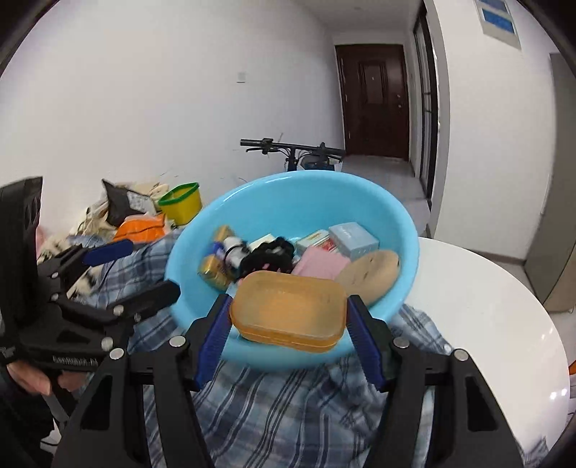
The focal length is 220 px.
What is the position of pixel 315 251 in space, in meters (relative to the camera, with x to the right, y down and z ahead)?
(0.037, 0.013, 0.275)

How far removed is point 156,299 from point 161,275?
21.3 cm

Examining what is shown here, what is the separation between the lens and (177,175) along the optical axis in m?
0.896

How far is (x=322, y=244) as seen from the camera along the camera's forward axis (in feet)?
1.040

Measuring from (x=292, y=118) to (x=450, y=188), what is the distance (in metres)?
1.444

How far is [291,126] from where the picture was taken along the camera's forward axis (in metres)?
1.800

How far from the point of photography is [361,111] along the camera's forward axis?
3277 mm

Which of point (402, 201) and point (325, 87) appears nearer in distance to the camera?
point (402, 201)

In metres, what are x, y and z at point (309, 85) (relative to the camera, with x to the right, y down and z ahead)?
(0.249, -1.729, 1.999)

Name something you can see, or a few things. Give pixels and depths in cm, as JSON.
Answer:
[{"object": "checked cloth", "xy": [273, 406], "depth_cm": 19.5}, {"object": "blue basin", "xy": [406, 230], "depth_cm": 21.3}, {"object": "orange soap box", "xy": [288, 311], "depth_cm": 10.9}]

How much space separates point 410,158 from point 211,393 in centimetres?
409.8

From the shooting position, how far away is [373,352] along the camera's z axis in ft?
0.236

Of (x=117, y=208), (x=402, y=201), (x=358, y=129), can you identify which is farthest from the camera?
(x=358, y=129)

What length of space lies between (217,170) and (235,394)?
3.691ft

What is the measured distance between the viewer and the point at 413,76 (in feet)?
6.918

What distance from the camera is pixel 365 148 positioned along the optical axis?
3.658 meters

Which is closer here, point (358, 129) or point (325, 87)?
point (325, 87)

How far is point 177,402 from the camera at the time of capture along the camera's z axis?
0.045 m
